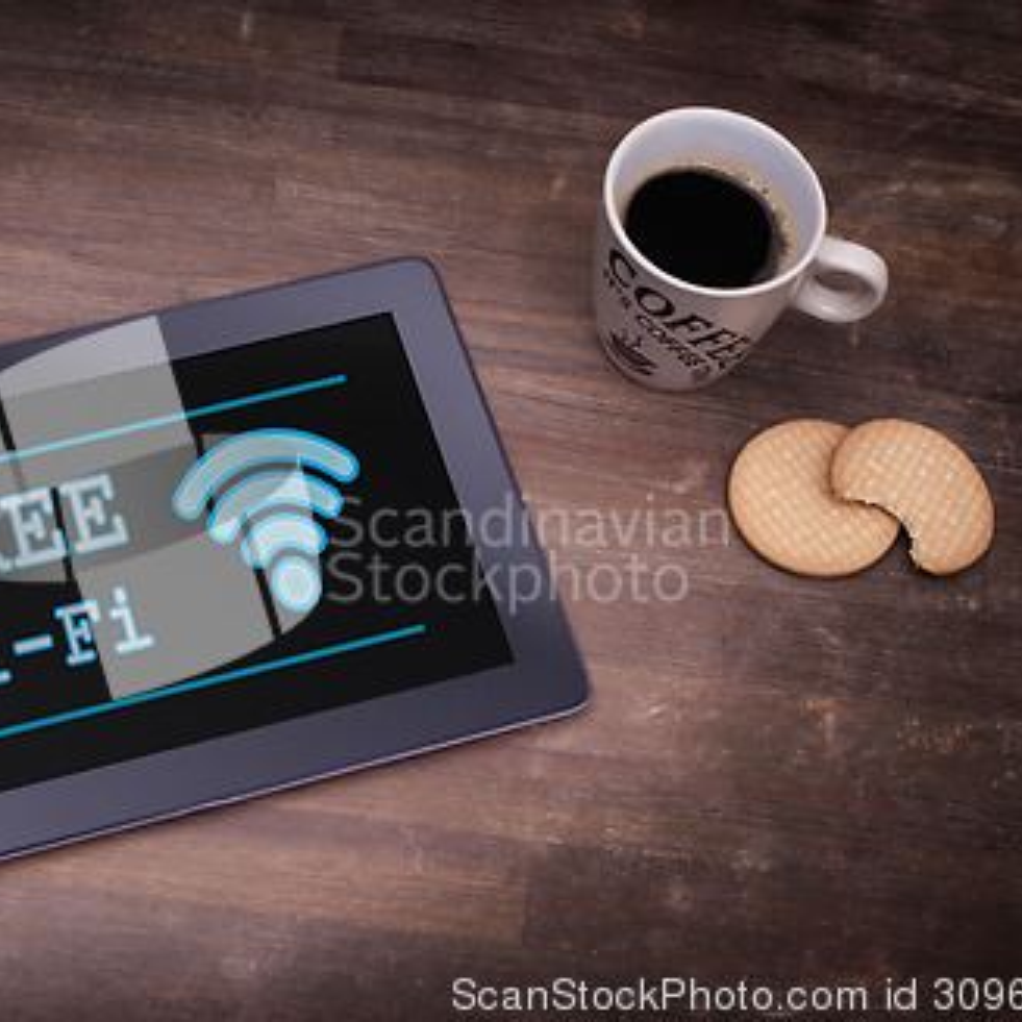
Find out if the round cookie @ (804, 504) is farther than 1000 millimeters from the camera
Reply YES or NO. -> NO
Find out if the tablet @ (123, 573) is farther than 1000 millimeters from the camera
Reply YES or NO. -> NO
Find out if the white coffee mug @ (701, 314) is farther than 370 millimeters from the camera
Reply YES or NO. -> YES
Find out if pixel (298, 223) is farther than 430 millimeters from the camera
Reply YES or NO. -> YES
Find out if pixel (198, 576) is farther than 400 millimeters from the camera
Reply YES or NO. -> YES
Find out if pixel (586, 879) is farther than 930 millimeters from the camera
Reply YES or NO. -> NO
